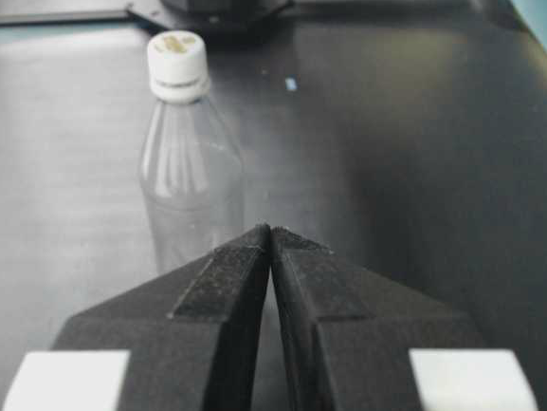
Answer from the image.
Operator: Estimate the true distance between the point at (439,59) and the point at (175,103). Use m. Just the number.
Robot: 0.413
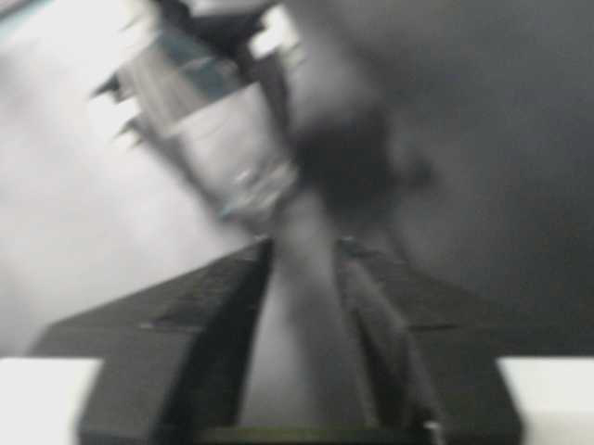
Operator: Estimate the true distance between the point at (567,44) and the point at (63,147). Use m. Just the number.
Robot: 0.428
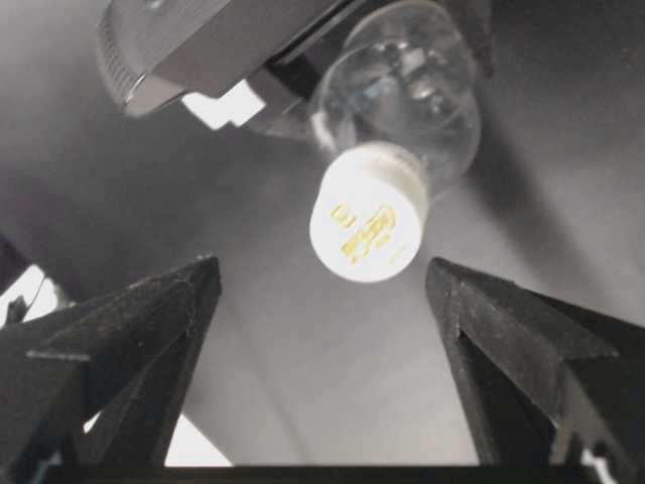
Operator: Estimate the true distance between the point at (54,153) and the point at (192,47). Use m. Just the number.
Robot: 0.281
